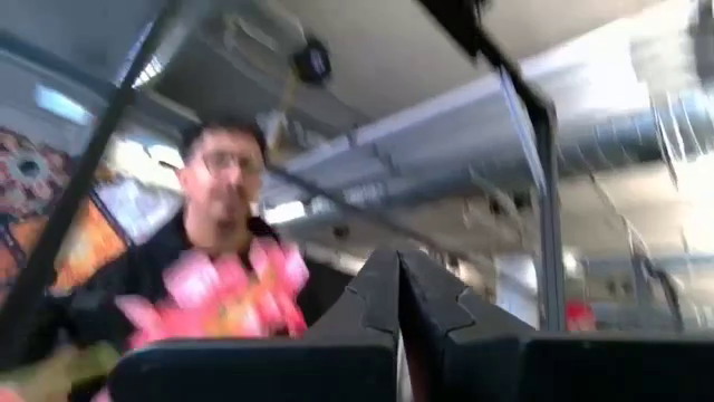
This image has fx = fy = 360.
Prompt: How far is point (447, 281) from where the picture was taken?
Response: About 76 millimeters

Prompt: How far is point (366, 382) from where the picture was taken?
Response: About 35 millimeters

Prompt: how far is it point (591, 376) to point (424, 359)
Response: About 41 millimeters

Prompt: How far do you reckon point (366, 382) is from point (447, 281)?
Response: About 45 millimeters

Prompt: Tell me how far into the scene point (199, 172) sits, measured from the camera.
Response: About 575 millimeters

